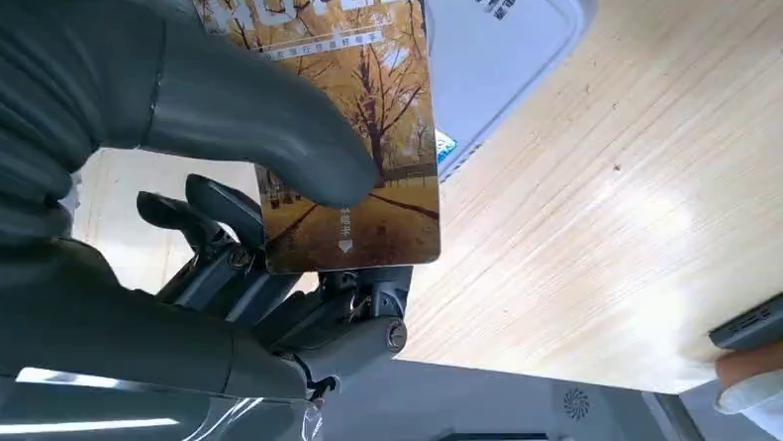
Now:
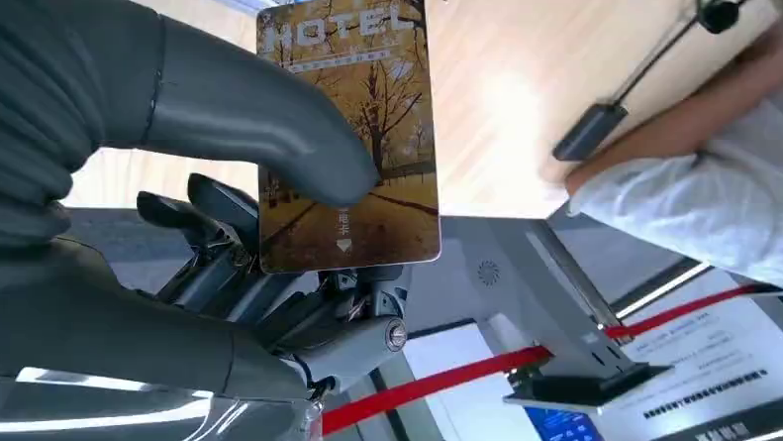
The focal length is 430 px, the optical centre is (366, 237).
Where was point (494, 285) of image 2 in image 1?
[581, 419]
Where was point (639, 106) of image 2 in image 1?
out of view
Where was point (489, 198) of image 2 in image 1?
[608, 366]
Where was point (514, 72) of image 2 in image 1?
[683, 248]
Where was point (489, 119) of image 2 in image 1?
[634, 291]
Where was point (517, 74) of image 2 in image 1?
[686, 250]
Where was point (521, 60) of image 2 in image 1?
[697, 236]
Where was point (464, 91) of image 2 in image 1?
[610, 260]
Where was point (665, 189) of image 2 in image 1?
out of view
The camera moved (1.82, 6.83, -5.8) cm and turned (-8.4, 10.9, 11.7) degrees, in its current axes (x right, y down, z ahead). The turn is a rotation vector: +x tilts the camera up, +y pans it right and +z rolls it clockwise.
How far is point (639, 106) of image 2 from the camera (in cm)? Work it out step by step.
In image 1: out of view, so can't triangulate
Depth ≈ 47.6 cm
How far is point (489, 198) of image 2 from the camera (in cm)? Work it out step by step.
In image 1: (608, 366)
Lens distortion: small
Corrected for the turn = (608, 366) rotated by (8.4, -10.9, -11.7) degrees = (518, 254)
Disparity in y = 254 - 198 = 56 px
Pixels from centre = 254 - 237 = 17 px
Depth = (focal length · move down - pixels from centre · move ahead) / disparity = (430 · 6.83 - 17 · (-5.8)) / 56 = (2936.9 - (-98.6)) / 56 = 3035.5 / 56 = 54.2 cm
